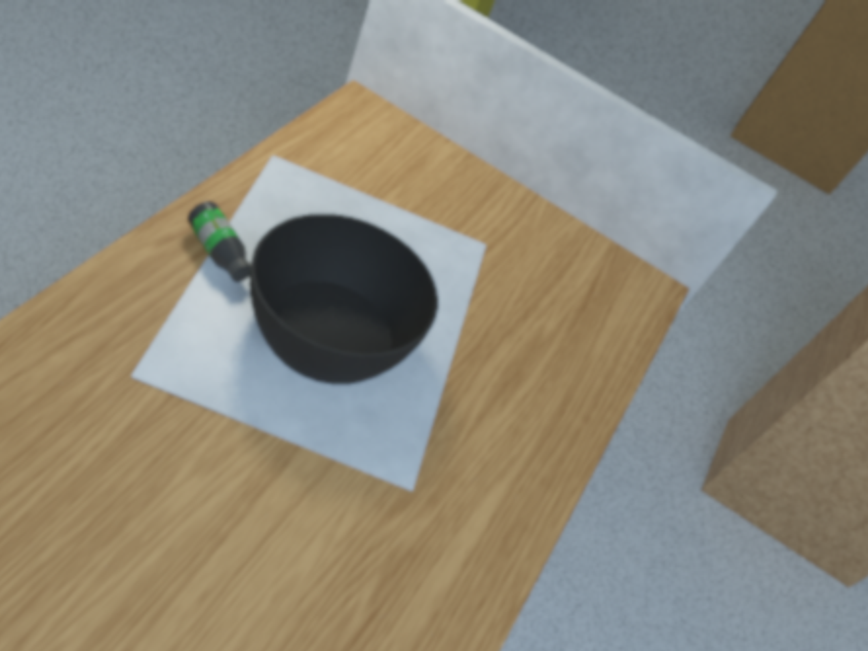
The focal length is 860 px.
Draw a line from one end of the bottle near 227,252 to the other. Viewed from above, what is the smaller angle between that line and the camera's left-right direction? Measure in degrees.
54 degrees

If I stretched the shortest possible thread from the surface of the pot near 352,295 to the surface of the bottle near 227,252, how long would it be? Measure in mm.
18 mm

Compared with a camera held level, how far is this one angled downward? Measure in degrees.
44 degrees

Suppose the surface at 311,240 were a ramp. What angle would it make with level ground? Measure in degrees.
76 degrees

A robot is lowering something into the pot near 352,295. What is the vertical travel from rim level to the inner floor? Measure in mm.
92 mm

